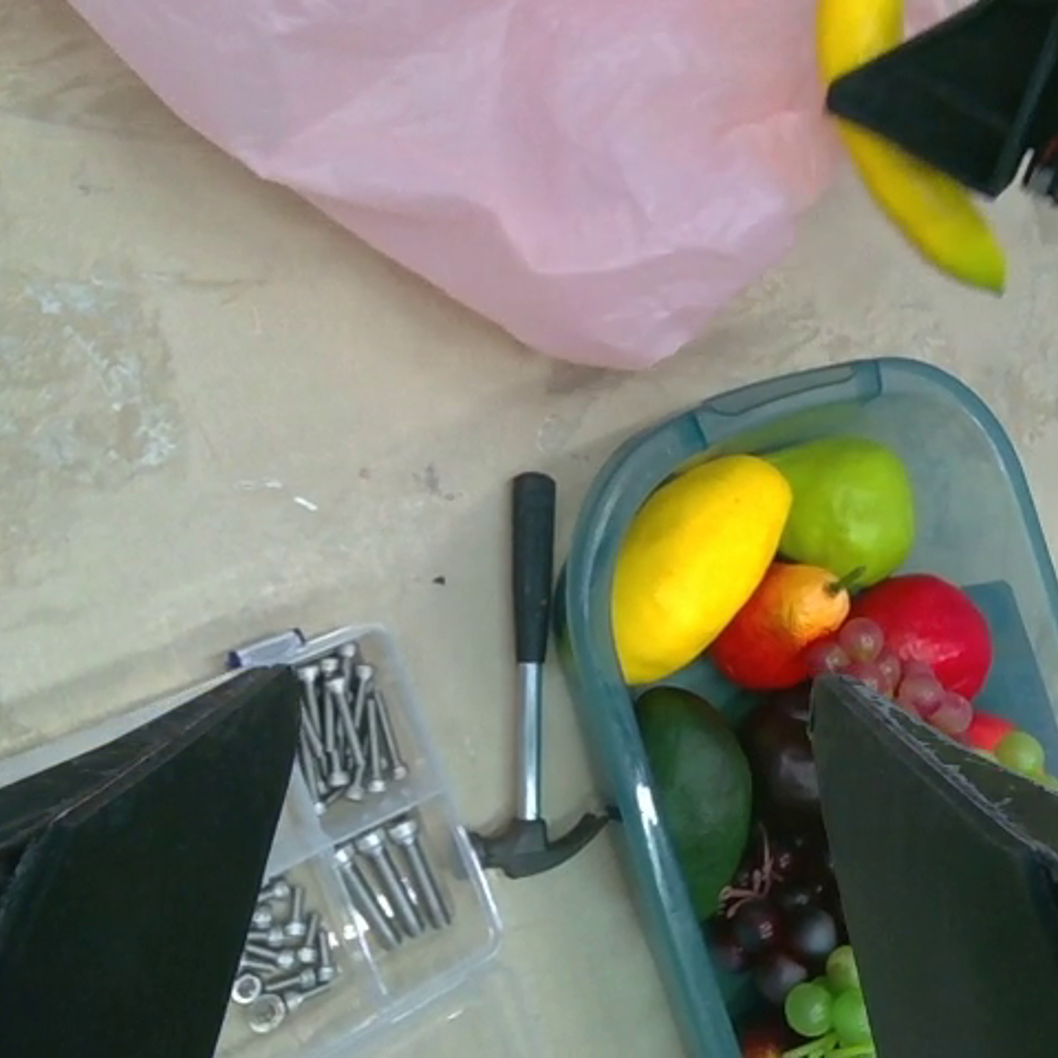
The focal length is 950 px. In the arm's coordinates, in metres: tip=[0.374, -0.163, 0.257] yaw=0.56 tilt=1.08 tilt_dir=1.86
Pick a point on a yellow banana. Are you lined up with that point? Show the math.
Yellow banana: at (926, 203)
Where the gripper would land if lowered straight down: (290, 698)
Offset right in the image ≈ 0.199 m
Offset up in the image ≈ 0.186 m
Image right, in the arm's axes = (cos(yaw), sin(yaw)) = (cos(0.56), sin(0.56)) = (0.847, 0.531)
Image up, in the arm's axes = (-sin(yaw), cos(yaw)) = (-0.531, 0.847)
Move = offset right * image right + offset up * image up = 0.199 * (0.847, 0.531) + 0.186 * (-0.531, 0.847) = (0.070, 0.263) m
New position = tip + move = (0.374, -0.163) + (0.070, 0.263) = (0.444, 0.100) m
Distance to move = sqrt(0.070^2 + 0.263^2) = 0.272 m
Lined up (within 0.02 m)? 0.272 >= 0.02, so no
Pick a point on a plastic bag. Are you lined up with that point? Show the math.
Plastic bag: at (569, 153)
Where the gripper would land if lowered straight down: (290, 698)
Offset right in the image ≈ 0.071 m
Offset up in the image ≈ 0.195 m
Image right, in the arm's axes = (cos(yaw), sin(yaw)) = (cos(0.56), sin(0.56)) = (0.847, 0.531)
Image up, in the arm's axes = (-sin(yaw), cos(yaw)) = (-0.531, 0.847)
Move = offset right * image right + offset up * image up = 0.071 * (0.847, 0.531) + 0.195 * (-0.531, 0.847) = (-0.043, 0.203) m
New position = tip + move = (0.374, -0.163) + (-0.043, 0.203) = (0.331, 0.040) m
Distance to move = sqrt((-0.043)^2 + 0.203^2) = 0.208 m
Lined up (within 0.02 m)? 0.208 >= 0.02, so no
